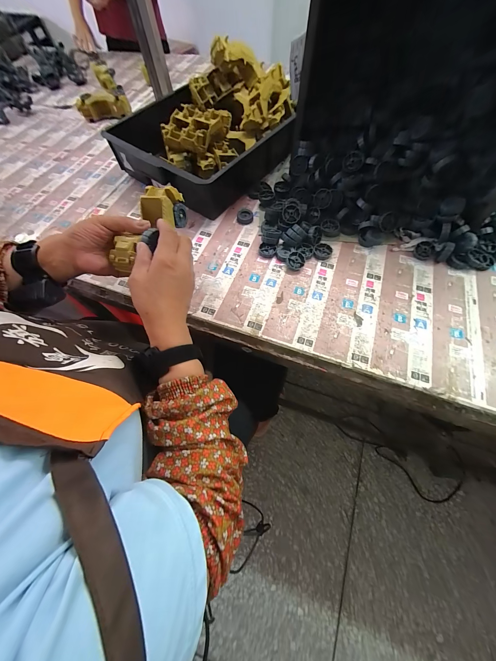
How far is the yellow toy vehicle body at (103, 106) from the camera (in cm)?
81.6
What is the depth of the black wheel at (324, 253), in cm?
51.5
